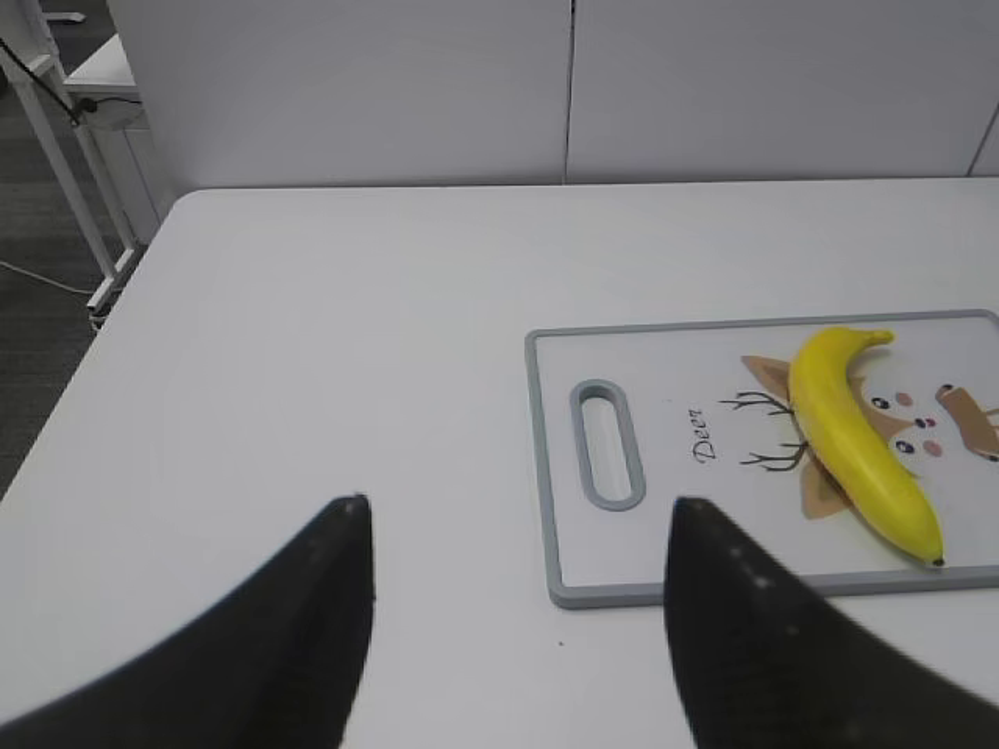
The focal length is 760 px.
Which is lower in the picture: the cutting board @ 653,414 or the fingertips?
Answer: the fingertips
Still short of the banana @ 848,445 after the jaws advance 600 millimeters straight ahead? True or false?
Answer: false
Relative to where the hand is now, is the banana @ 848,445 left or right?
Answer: right
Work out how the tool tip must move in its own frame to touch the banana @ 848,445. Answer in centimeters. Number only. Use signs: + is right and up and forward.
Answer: [20, -15, 32]
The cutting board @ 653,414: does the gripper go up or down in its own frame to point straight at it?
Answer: down
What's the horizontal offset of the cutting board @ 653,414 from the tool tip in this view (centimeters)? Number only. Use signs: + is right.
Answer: 10
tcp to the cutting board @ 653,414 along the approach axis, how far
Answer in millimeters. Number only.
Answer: 386
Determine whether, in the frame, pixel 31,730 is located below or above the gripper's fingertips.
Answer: below
